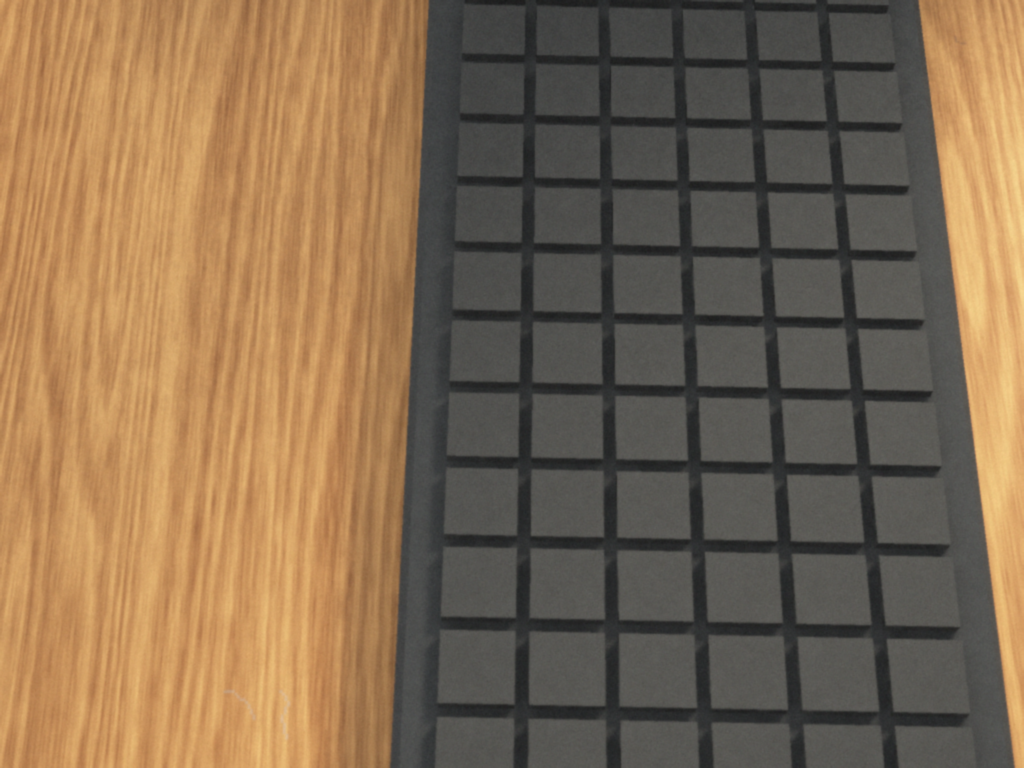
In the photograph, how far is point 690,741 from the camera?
0.348 meters

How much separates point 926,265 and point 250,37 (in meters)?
0.188

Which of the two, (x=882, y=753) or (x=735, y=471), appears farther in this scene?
(x=735, y=471)

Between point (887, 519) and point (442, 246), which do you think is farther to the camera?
point (442, 246)

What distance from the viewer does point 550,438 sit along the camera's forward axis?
1.248 ft

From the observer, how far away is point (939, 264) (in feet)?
1.336

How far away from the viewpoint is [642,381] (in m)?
0.387

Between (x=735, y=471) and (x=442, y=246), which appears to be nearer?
(x=735, y=471)

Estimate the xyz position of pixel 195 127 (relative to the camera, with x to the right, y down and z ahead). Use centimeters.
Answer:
(-8.3, -6.7, 44.0)

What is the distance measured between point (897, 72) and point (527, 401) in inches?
5.34

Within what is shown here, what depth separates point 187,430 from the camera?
15.70 inches

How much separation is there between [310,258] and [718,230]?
0.101 m

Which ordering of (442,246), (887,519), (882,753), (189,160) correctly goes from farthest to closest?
1. (189,160)
2. (442,246)
3. (887,519)
4. (882,753)

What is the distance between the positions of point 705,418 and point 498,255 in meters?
0.064

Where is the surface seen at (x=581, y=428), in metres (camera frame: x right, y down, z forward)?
(0.016, 0.010, 0.382)

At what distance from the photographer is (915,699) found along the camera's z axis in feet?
1.158

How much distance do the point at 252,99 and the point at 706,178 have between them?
0.402 ft

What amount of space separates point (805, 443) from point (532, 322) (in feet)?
0.228

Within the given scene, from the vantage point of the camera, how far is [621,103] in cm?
42.5

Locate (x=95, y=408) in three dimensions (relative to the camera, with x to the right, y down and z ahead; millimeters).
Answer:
(-99, 6, 401)

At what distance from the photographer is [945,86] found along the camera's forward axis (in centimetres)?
45.0

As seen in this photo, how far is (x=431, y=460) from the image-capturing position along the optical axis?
0.381 metres

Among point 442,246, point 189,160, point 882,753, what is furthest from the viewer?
point 189,160
